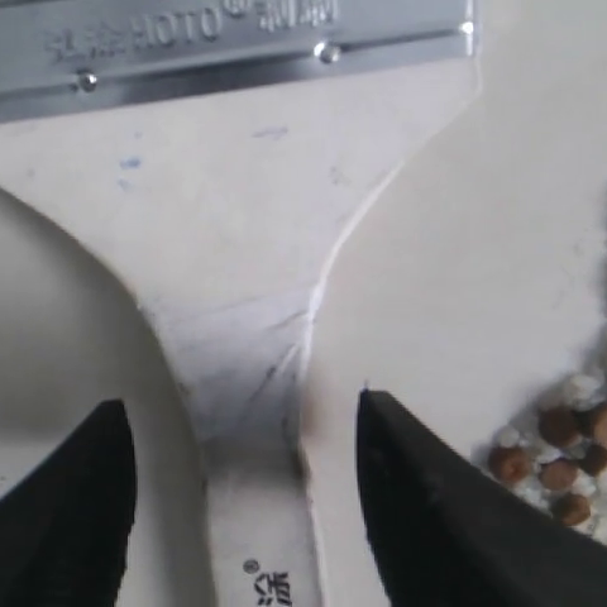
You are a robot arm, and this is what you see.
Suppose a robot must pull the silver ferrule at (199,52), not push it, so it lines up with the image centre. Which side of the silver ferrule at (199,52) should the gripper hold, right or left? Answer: Right
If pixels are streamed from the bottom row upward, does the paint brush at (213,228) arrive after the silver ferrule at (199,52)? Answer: No
